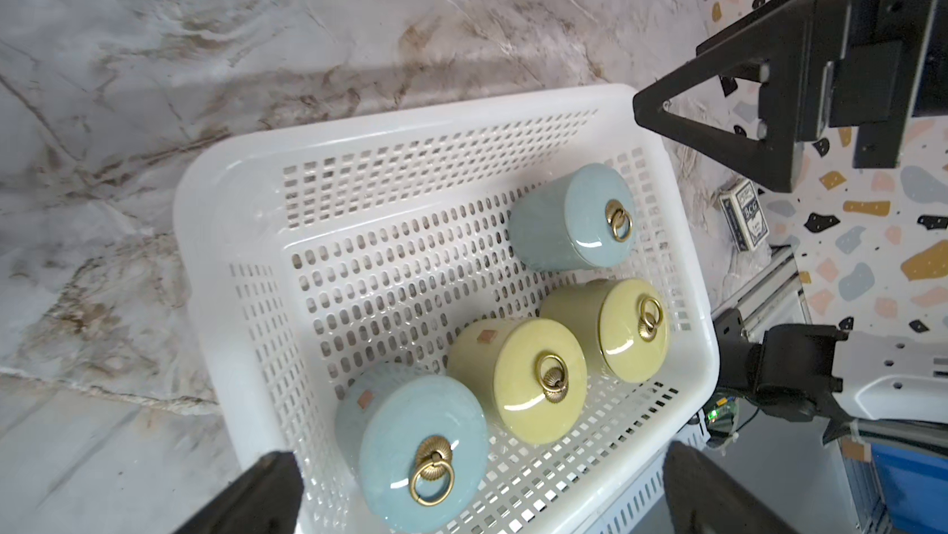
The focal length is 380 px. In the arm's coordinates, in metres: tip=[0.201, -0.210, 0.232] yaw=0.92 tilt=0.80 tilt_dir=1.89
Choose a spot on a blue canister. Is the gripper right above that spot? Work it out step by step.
Blue canister: pixel (411, 430)
Spot straight below the gripper: (333, 370)
Gap right in the image ≈ 0.027 m
Gap up in the image ≈ -0.022 m
Image right, in the arm's axes = (cos(yaw), sin(yaw)) = (cos(0.92), sin(0.92)) = (0.606, 0.796)
Image up, in the arm's axes = (-sin(yaw), cos(yaw)) = (-0.796, 0.606)
Move = gap right * image right + gap up * image up = 0.027 * (0.606, 0.796) + (-0.022) * (-0.796, 0.606) = (0.034, 0.008) m
Goal = tip + move = (0.201, -0.210) + (0.034, 0.008) = (0.235, -0.202) m
Distance to move = sqrt(0.034^2 + 0.008^2) = 0.035 m
Lined up (within 0.02 m)? 0.035 >= 0.02, so no
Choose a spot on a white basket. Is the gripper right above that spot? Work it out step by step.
White basket: pixel (343, 225)
Spot straight below the gripper: (333, 370)
Gap right in the image ≈ -0.001 m
Gap up in the image ≈ 0.100 m
Image right, in the arm's axes = (cos(yaw), sin(yaw)) = (cos(0.92), sin(0.92)) = (0.606, 0.796)
Image up, in the arm's axes = (-sin(yaw), cos(yaw)) = (-0.796, 0.606)
Move = gap right * image right + gap up * image up = -0.001 * (0.606, 0.796) + 0.100 * (-0.796, 0.606) = (-0.080, 0.060) m
Goal = tip + move = (0.201, -0.210) + (-0.080, 0.060) = (0.121, -0.150) m
Distance to move = sqrt((-0.080)^2 + 0.060^2) = 0.100 m
Lined up (within 0.02 m)? 0.100 >= 0.02, so no
